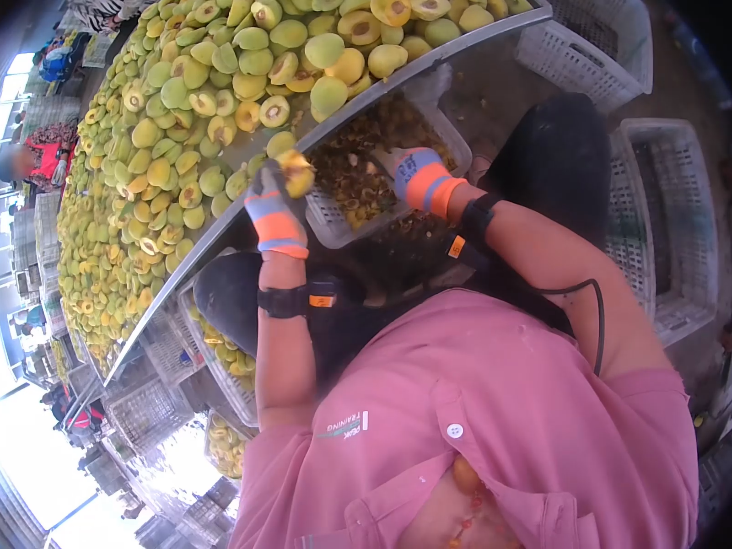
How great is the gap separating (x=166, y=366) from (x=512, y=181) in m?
1.426

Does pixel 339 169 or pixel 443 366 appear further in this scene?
pixel 339 169

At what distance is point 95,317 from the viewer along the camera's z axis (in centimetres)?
77.9

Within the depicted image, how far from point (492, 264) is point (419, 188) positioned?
5.61 inches

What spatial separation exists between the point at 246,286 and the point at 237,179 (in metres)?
0.206

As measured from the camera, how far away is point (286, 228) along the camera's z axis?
0.306 m

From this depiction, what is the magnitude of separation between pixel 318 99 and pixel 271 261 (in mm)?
227

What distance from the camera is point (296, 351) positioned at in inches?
13.88

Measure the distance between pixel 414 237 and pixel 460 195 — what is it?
47.3cm

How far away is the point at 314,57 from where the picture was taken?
302 mm

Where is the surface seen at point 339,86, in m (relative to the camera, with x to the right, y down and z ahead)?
(-0.032, -0.258, 0.322)

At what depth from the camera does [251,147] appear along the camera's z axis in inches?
18.66

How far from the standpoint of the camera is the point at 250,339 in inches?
15.68

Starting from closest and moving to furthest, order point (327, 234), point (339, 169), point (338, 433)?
point (338, 433) < point (327, 234) < point (339, 169)

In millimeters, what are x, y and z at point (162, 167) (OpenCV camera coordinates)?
(-408, -226, 433)

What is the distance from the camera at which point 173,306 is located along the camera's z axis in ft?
2.878

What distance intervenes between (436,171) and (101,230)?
111.7cm

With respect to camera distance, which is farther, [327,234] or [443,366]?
[327,234]

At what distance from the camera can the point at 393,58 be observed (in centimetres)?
29.5

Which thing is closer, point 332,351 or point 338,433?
point 338,433

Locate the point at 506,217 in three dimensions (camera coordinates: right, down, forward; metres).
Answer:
(0.170, -0.070, 0.305)

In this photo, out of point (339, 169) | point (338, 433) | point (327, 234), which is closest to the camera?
point (338, 433)

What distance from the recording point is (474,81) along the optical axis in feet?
2.174
